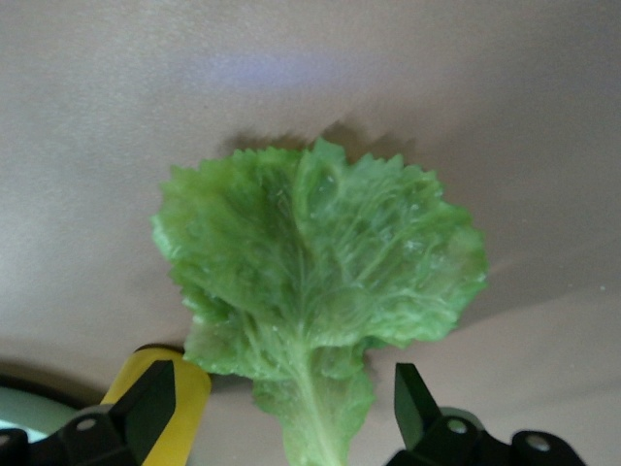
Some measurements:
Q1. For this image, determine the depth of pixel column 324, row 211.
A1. Pixel column 324, row 211 sits about 118mm away.

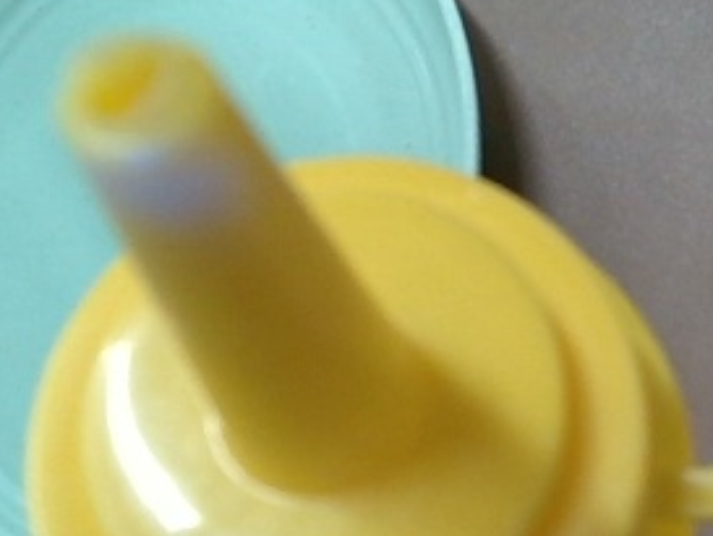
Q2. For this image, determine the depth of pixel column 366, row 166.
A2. Pixel column 366, row 166 sits about 92mm away.

